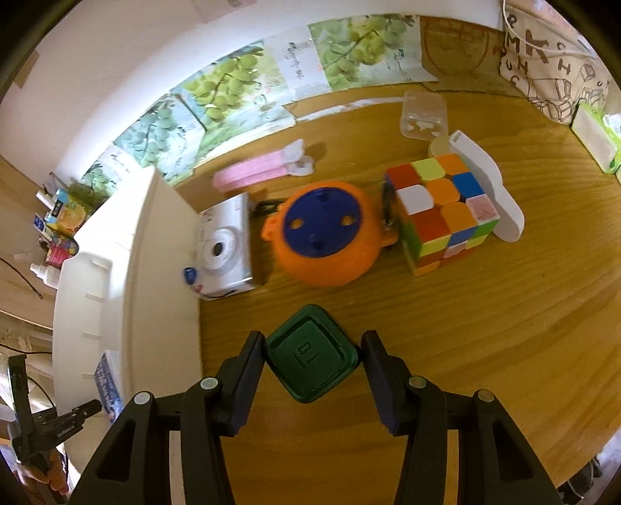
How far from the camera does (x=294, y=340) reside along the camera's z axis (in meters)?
0.105

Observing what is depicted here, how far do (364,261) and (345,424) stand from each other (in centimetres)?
11.2

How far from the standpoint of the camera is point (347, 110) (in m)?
0.242

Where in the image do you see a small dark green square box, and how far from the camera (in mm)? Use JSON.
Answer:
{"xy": [311, 356], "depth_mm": 101}

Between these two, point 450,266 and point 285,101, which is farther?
point 285,101

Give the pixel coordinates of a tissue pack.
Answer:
(594, 132)

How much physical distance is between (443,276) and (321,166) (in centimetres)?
15.3

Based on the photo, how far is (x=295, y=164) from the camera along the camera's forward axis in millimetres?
208

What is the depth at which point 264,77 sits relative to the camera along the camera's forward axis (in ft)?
0.844

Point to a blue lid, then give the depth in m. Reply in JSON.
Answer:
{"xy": [326, 233], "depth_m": 0.150}

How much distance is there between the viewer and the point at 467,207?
0.110 metres

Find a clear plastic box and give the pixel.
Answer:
[423, 115]

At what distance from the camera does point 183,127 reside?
0.987ft

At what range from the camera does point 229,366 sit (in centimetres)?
8.6

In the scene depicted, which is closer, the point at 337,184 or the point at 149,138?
the point at 337,184

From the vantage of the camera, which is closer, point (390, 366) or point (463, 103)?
point (390, 366)

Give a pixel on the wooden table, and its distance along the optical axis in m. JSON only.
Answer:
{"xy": [485, 350], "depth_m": 0.130}

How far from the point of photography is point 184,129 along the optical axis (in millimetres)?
307

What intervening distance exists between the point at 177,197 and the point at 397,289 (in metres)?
0.208

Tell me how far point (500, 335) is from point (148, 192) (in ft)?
0.948

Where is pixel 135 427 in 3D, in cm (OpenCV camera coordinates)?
(-5.4, 4.6, 4.5)

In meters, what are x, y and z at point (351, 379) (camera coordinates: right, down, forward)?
(0.025, 0.073, 0.151)

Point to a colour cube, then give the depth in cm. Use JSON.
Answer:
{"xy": [439, 210], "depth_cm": 11.4}
